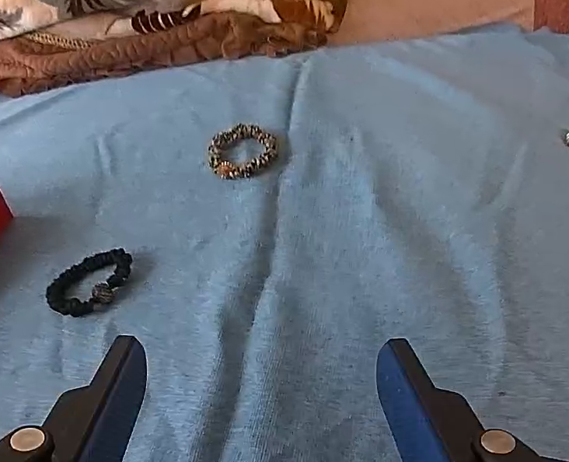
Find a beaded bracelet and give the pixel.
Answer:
(242, 152)

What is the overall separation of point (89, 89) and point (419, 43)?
401mm

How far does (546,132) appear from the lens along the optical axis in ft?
1.123

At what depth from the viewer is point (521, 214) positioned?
0.285 meters

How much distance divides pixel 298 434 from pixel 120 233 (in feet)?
0.653

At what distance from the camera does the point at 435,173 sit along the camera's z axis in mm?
327

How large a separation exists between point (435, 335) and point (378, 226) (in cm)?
8.7

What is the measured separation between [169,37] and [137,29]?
0.137 ft

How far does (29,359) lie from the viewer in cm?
25.5

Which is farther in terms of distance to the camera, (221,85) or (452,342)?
(221,85)

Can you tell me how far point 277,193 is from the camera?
0.338 metres

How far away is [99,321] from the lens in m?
0.274

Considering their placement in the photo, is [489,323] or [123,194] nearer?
[489,323]

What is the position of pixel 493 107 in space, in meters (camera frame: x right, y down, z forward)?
(0.183, -0.106, 0.379)

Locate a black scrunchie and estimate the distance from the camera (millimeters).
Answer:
[89,282], 300 millimeters

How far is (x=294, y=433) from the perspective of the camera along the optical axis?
8.20 inches

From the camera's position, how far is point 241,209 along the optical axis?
0.332 meters

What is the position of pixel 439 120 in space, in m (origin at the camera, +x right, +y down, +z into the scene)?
(0.130, -0.091, 0.376)

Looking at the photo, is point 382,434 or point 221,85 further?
point 221,85
